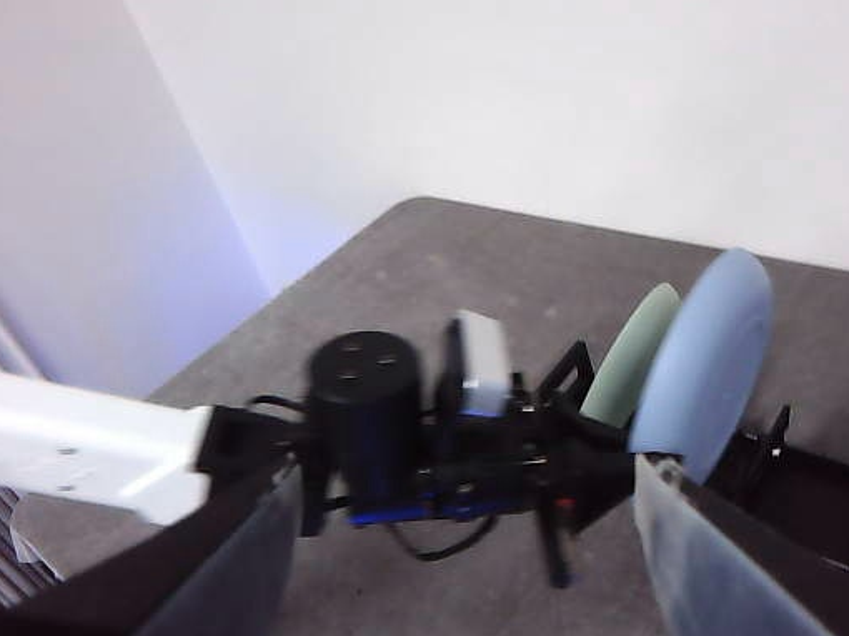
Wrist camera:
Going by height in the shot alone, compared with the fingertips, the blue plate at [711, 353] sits higher.
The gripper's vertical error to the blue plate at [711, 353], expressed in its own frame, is 0.098 metres down.
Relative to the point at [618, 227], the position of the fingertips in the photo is lower.
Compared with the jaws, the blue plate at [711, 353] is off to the right.
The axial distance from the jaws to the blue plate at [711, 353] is 0.286 metres.
